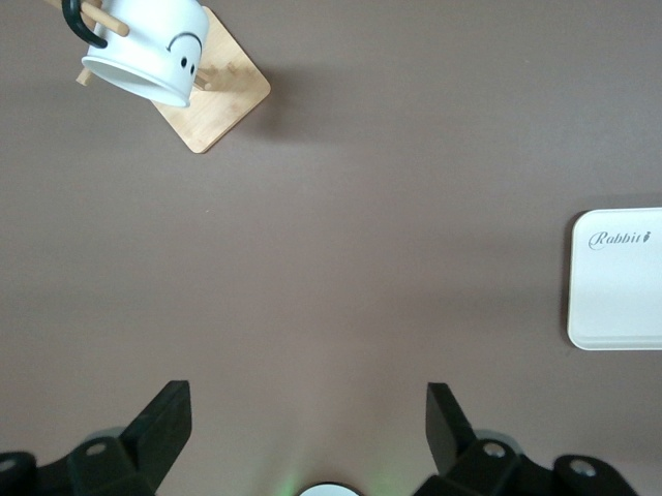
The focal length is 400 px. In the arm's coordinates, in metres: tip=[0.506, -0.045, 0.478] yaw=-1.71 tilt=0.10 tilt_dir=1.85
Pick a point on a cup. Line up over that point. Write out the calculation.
Cup: pixel (152, 62)
Going straight down, the gripper lands at: (355, 252)
Offset right in the picture ≈ -0.158 m
Offset up in the picture ≈ 0.203 m
Picture right, in the arm's axes = (cos(yaw), sin(yaw)) = (cos(-1.71), sin(-1.71)) = (-0.139, -0.990)
Picture up, in the arm's axes = (-sin(yaw), cos(yaw)) = (0.990, -0.139)
Move = offset right × picture right + offset up × picture up = -0.158 × (-0.139, -0.990) + 0.203 × (0.990, -0.139) = (0.223, 0.128) m
Goal = tip + move = (0.506, -0.045) + (0.223, 0.128) = (0.729, 0.083) m
Length of the move = √(0.223² + 0.128²) = 0.257 m
Lined up before the move (within 0.02 m)? 0.257 ≥ 0.02, so no
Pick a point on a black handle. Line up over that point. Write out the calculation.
Black handle: pixel (79, 30)
Going straight down, the gripper lands at: (355, 252)
Offset right in the picture ≈ -0.201 m
Offset up in the picture ≈ 0.220 m
Picture right, in the arm's axes = (cos(yaw), sin(yaw)) = (cos(-1.71), sin(-1.71)) = (-0.139, -0.990)
Picture up, in the arm's axes = (-sin(yaw), cos(yaw)) = (0.990, -0.139)
Move = offset right × picture right + offset up × picture up = -0.201 × (-0.139, -0.990) + 0.220 × (0.990, -0.139) = (0.246, 0.168) m
Goal = tip + move = (0.506, -0.045) + (0.246, 0.168) = (0.752, 0.123) m
Length of the move = √(0.246² + 0.168²) = 0.298 m
Lined up before the move (within 0.02 m)? 0.298 ≥ 0.02, so no
